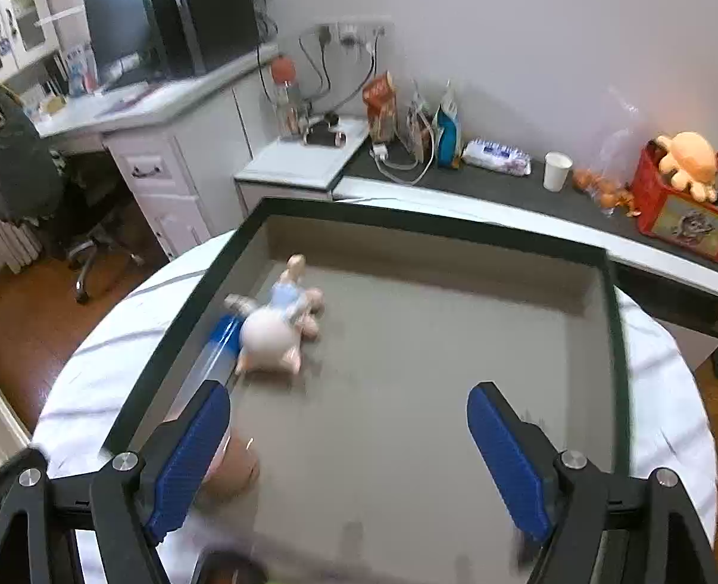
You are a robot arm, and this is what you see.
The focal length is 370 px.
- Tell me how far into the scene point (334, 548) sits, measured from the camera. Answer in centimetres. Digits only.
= 17.2
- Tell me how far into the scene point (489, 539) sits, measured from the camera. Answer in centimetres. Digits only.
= 16.6
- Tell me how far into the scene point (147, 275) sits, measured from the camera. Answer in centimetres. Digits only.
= 136.8
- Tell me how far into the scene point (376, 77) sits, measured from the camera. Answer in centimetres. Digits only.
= 97.1
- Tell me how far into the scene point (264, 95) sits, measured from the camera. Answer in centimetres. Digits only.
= 98.8
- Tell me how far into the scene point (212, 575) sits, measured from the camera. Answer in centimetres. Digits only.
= 15.4
